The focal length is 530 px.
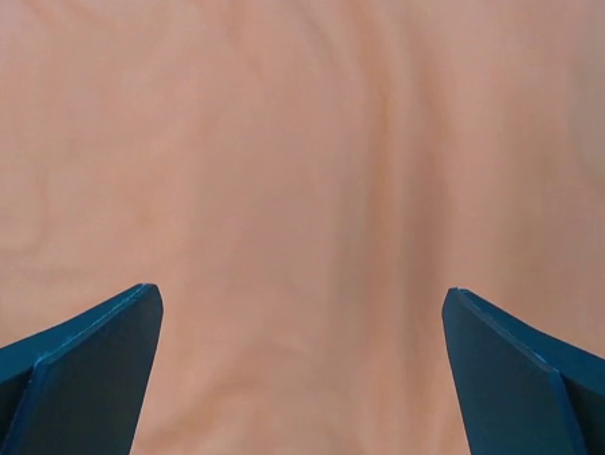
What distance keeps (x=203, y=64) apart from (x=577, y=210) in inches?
9.73

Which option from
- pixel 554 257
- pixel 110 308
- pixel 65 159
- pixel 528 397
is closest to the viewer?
pixel 528 397

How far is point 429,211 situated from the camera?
30.1 cm

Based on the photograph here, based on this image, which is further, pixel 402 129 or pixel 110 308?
pixel 402 129

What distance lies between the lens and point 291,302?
12.70 inches

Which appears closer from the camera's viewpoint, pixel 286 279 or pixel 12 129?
pixel 286 279

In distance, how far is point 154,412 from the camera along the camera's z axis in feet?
1.134

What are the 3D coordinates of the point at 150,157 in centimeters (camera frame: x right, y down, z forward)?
(-10.3, -4.8, 36.4)

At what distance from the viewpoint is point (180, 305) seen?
1.137 feet

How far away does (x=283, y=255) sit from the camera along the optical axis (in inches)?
12.87

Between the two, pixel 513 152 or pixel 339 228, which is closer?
pixel 513 152

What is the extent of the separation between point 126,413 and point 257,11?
0.291m

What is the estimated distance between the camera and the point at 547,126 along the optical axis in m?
0.286

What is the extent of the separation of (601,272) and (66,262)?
341mm

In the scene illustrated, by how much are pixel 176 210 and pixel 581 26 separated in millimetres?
263

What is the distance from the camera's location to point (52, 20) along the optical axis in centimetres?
40.3

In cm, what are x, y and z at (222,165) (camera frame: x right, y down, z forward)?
(-5.2, -4.0, 34.6)

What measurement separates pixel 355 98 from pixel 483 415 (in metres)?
0.238

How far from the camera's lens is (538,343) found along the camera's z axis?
10.1cm

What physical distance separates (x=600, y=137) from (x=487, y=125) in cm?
5.7

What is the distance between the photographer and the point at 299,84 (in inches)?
13.15

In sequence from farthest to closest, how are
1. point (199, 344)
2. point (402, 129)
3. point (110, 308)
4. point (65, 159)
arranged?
point (65, 159) > point (199, 344) > point (402, 129) > point (110, 308)

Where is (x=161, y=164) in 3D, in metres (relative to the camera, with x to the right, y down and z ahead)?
(-0.095, -0.043, 0.361)
